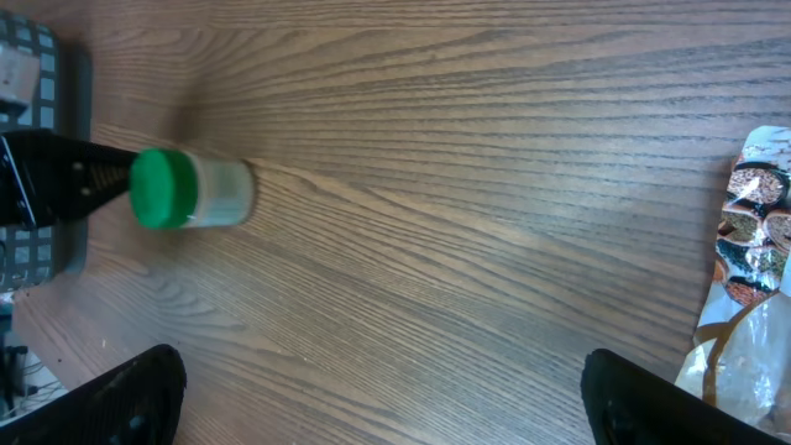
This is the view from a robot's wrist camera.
Q1. Which vertical line of a 3x3 composition grid lies closer to the green cap at pixel (163, 181): right or left?
A1. left

Q2. Pushing it toward the image centre, which direction does the jar go: left or right?
A2. right

Q3. If this photo were cropped to just its left half, would most of the green cap at pixel (163, 181) survive the crop?
A3. yes

Q4. If the camera panned left, would the jar's distance from the centre of the view grow?
A4. no

